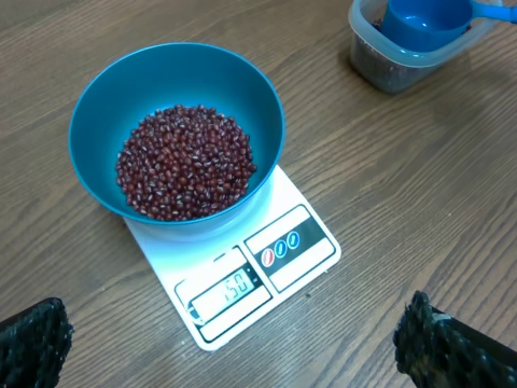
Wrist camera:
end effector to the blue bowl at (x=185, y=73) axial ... 27.0 centimetres.
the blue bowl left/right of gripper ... Left.
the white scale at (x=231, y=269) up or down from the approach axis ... Down.
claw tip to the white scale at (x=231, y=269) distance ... 21.5 centimetres.
